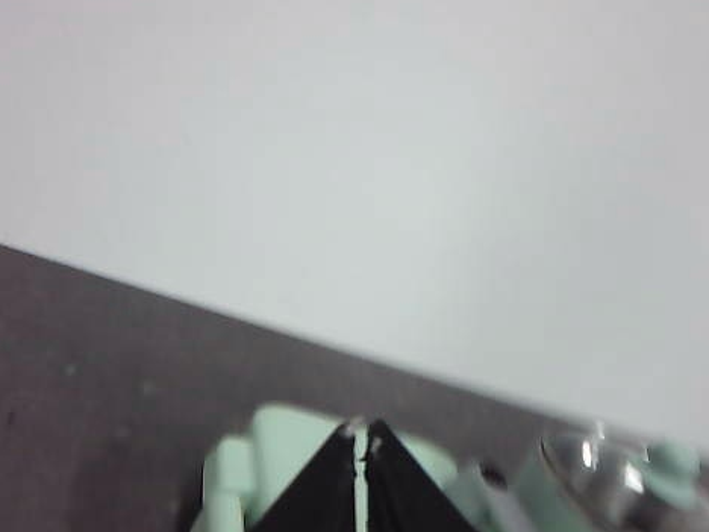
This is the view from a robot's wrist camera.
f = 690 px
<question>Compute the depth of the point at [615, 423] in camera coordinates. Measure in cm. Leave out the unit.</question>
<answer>99.3</answer>
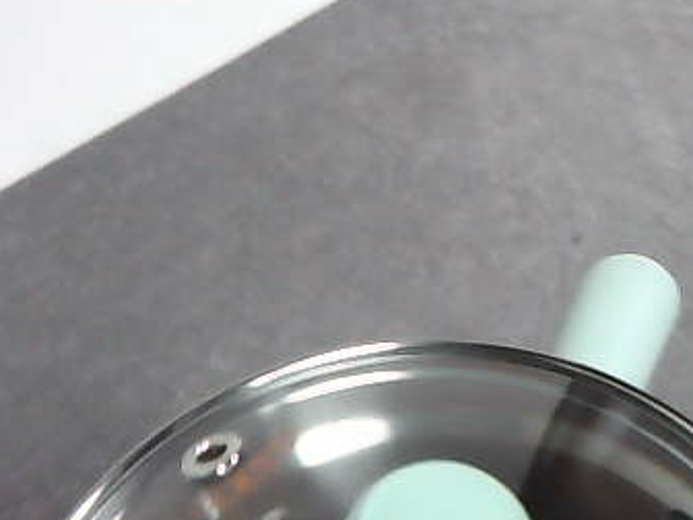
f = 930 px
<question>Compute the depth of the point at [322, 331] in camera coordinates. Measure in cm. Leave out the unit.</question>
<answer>44.8</answer>
